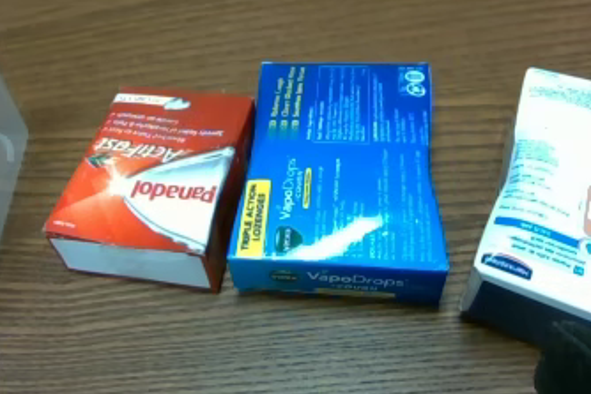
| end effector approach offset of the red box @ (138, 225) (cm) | 12.2 |
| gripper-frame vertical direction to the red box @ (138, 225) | down |
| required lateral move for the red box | left |
